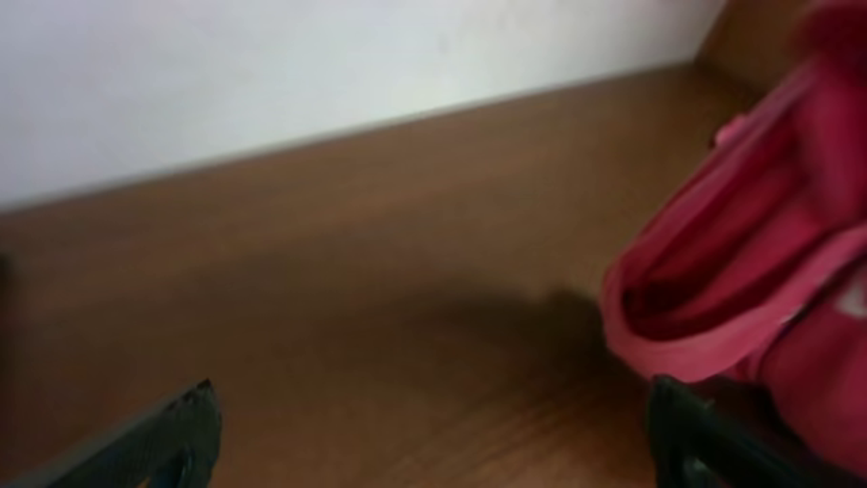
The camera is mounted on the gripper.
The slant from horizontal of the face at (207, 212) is 0°.
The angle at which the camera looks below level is 48°.
